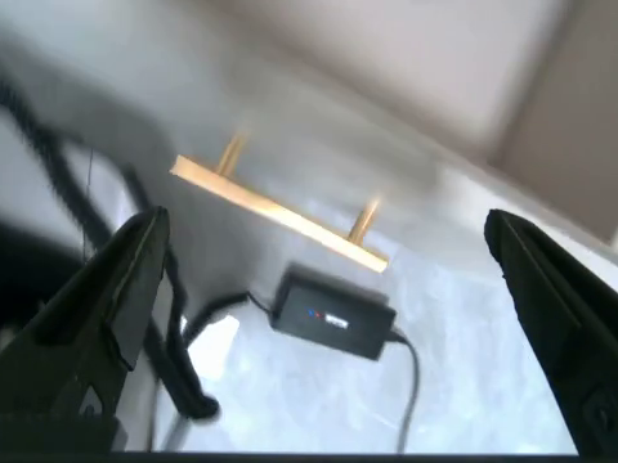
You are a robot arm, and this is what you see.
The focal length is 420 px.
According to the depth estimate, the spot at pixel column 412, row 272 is 33 inches from the camera.
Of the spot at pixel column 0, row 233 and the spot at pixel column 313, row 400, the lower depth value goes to the spot at pixel column 0, row 233.
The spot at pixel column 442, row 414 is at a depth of 37 inches.
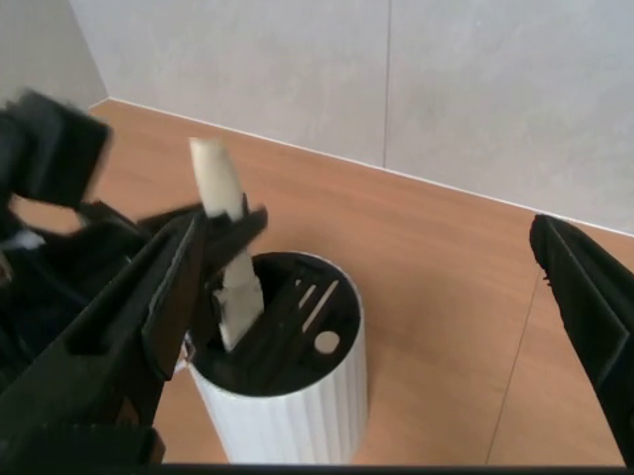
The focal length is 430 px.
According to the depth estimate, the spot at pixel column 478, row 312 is 23 inches from the camera.
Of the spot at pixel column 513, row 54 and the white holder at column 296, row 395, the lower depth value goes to the white holder at column 296, row 395.
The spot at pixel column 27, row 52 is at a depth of 37 inches.
